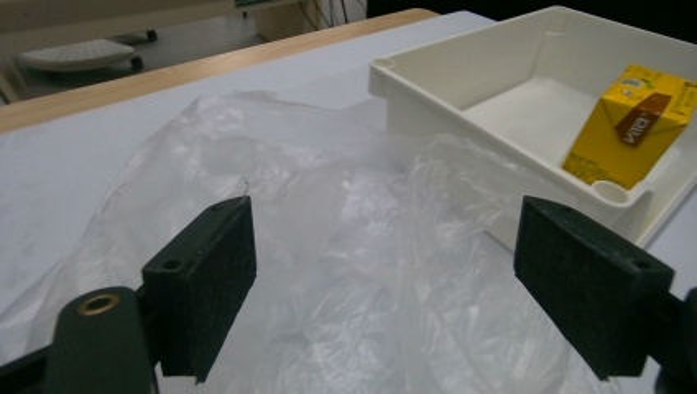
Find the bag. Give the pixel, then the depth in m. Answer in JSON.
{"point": [346, 247], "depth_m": 0.239}

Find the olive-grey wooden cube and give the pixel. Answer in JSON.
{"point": null}

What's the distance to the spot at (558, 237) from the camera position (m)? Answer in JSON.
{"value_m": 0.081}

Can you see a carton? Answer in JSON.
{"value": true}

